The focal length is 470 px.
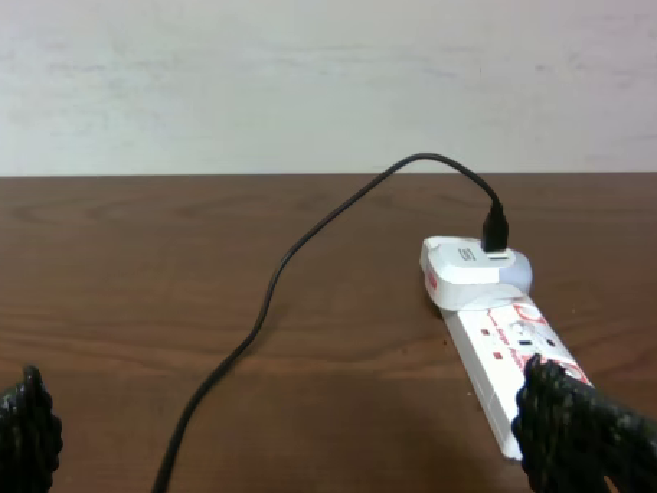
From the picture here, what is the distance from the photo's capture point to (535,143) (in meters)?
0.621

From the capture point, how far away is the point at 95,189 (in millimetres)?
563

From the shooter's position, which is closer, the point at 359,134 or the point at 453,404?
the point at 453,404

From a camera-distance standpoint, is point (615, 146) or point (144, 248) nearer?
point (144, 248)

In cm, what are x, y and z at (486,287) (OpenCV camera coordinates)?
(10.8, 2.8, 33.6)

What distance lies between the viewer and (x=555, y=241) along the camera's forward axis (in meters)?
0.487

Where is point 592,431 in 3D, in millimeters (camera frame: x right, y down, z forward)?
(41, 29, 78)

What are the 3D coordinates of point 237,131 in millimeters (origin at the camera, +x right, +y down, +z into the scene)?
(-117, -145, 584)

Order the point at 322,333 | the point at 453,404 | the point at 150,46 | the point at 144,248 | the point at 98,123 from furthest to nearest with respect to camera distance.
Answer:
1. the point at 98,123
2. the point at 150,46
3. the point at 144,248
4. the point at 322,333
5. the point at 453,404

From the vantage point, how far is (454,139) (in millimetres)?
611

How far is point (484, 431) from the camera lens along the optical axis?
28.7cm

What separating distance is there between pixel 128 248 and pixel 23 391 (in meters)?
0.392

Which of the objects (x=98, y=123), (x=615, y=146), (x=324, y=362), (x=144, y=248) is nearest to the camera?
(x=324, y=362)

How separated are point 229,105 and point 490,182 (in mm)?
336

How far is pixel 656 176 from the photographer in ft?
2.087

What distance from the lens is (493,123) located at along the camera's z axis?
603mm

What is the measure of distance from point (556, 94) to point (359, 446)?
0.504m

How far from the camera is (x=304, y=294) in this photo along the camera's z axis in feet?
1.297

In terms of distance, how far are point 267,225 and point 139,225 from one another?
139 millimetres

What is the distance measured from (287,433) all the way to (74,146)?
489 mm

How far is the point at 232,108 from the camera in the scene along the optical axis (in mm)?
568

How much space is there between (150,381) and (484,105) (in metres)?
0.496

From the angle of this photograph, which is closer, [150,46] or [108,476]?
[108,476]
